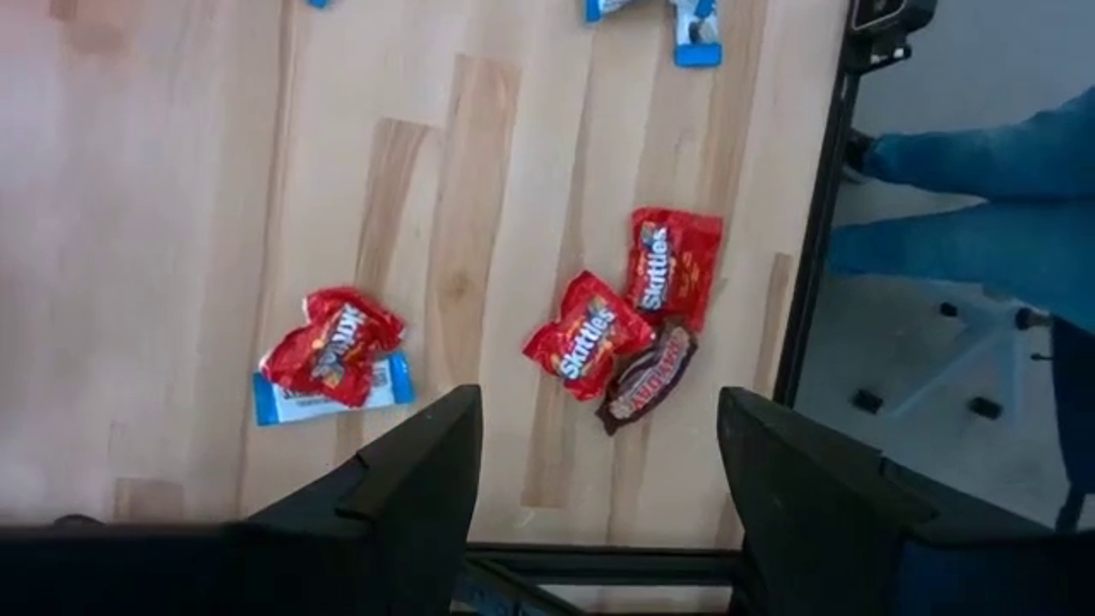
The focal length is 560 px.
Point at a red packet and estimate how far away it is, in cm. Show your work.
Pixel: (599, 332)
Endpoints: (553, 373), (621, 301)
Apparent size = √((621 - 553)² + (373 - 301)²) = 99 px
Physical size ≈ 6.7 cm
Depth = focal length × physical size / apparent size = 560 × 6.7 / 99 = 37.9 cm
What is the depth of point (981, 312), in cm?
135.4
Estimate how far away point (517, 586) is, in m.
0.354
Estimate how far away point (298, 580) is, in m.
0.043
